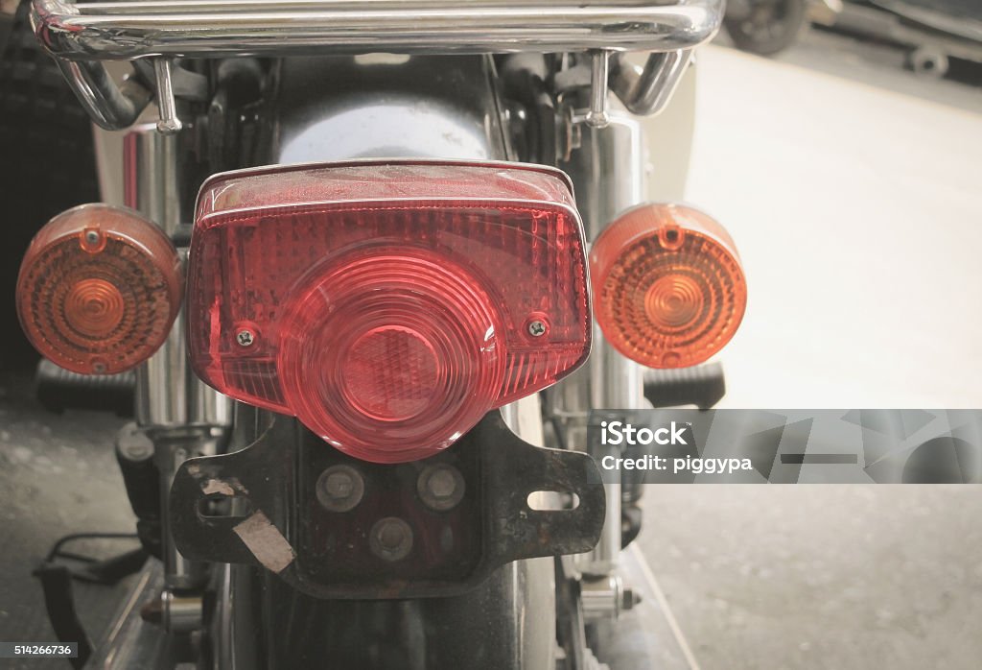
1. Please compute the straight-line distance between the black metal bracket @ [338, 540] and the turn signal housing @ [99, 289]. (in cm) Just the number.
16.2
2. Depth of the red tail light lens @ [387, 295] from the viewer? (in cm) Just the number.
65.1
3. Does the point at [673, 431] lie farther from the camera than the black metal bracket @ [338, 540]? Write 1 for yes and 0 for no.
1
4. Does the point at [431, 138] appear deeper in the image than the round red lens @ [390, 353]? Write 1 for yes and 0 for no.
1
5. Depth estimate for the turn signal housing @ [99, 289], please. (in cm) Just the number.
73.3
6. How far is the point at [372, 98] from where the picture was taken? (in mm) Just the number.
780
